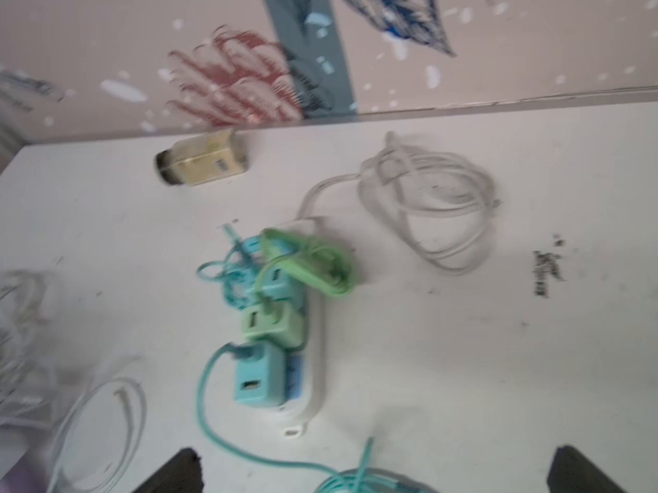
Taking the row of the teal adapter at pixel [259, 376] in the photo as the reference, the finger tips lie below it.
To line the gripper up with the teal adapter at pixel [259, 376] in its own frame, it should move 8.2 centimeters left and 9.3 centimeters down.
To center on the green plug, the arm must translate left.
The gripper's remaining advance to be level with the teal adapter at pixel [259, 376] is 12.9 centimeters.
